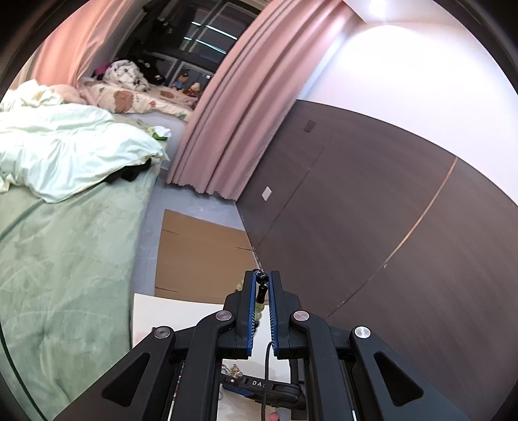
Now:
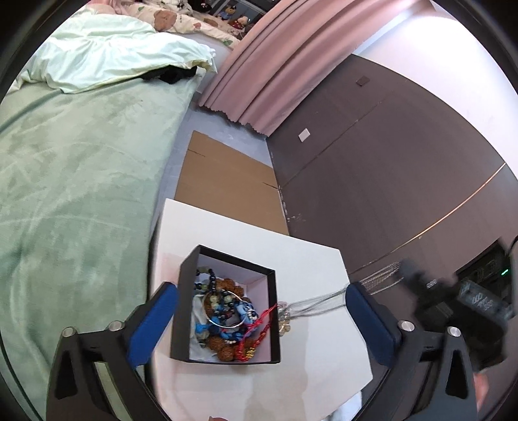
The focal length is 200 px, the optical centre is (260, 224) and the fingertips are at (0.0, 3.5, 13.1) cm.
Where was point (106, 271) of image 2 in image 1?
[101, 345]
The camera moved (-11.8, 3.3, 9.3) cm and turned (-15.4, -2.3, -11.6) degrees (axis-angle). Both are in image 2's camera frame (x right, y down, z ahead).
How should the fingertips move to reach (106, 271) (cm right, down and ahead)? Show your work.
In image 1: (101, 345)
Lens distortion: too large to triangulate
Depth ≈ 16.5 cm
Right of the camera ≈ -16.8 cm
Down from the camera ≈ 5.1 cm
Offset = (right, down, depth) - fingertips = (-16.8, 5.1, 16.5) - (0.0, 3.5, 13.1) = (-16.8, 1.6, 3.4) cm
Between the fingers? no
